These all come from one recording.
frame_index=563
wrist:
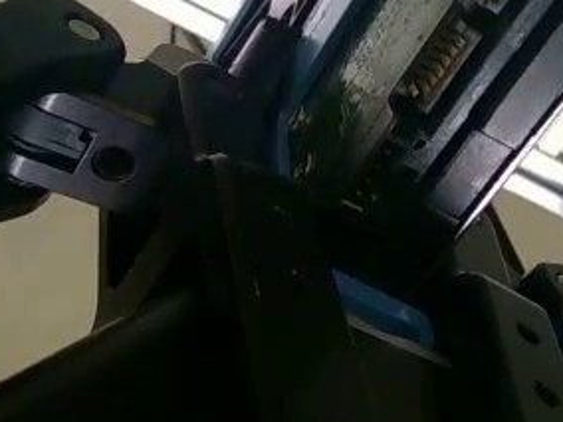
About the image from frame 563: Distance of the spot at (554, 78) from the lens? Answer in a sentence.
It's roughly 4 in from the lens.
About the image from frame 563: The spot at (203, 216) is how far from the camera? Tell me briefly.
About 4 in from the camera.
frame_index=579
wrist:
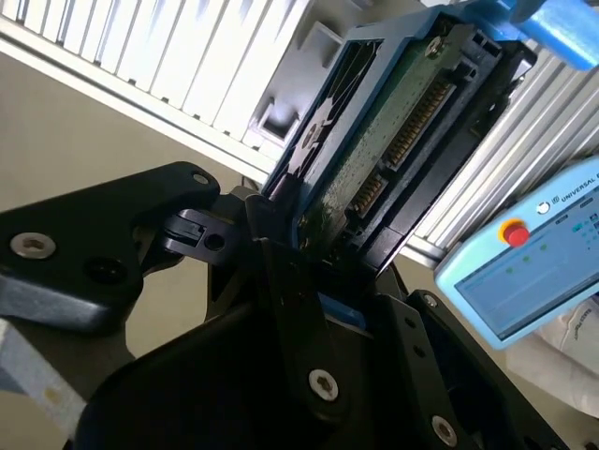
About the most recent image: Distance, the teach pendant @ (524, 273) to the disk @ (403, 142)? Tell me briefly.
Best guess: 22 in.
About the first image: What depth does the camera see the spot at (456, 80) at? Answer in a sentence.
The spot at (456, 80) sits about 4 in away.
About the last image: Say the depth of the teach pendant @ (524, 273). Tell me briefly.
About 21 in from the camera.
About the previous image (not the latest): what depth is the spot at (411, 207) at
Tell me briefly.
4 in from the camera.
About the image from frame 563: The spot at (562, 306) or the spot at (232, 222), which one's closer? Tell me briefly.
Looks like the spot at (232, 222).
